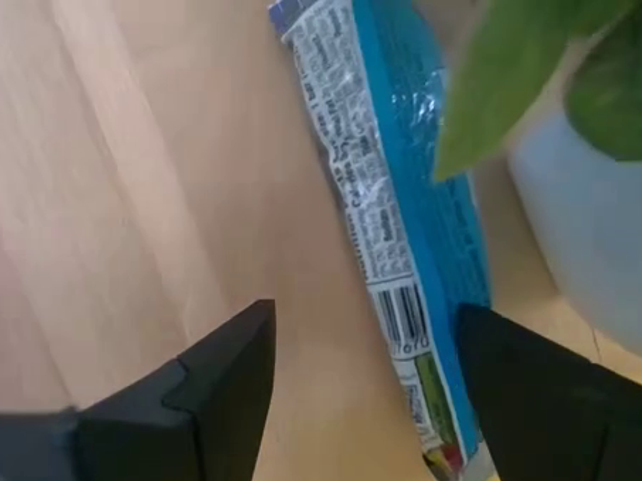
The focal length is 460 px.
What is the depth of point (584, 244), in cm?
10.8
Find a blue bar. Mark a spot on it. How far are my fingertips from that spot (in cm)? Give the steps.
Where the fingertips would meet: at (362, 329), depth ≈ 10.9 cm
Blue bar: at (398, 226), depth ≈ 9.9 cm
Ahead = object depth − fingertip depth = 9.9 − 10.9 = -1.0 cm
Right of the fingertips ≈ 0.7 cm
Down from the fingertips ≈ -2.4 cm
Total distance = √(ahead² + right² + down²) = √((-1.0)² + 0.7² + (-2.4)²) = 2.7 cm
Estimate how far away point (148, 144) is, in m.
0.113
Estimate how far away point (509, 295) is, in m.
0.130
